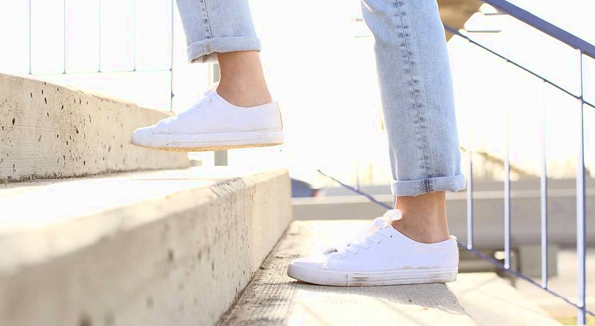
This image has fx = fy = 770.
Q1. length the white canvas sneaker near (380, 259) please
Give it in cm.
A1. About 29.4 cm.

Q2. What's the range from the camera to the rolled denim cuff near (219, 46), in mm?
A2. Depth: 1355 mm.

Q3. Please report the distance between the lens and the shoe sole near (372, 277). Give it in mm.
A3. 1326 mm.

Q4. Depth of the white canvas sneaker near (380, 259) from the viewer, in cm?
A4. 132.7 cm, roughly.

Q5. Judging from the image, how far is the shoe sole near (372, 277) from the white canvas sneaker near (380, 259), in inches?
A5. About 1.3 in.

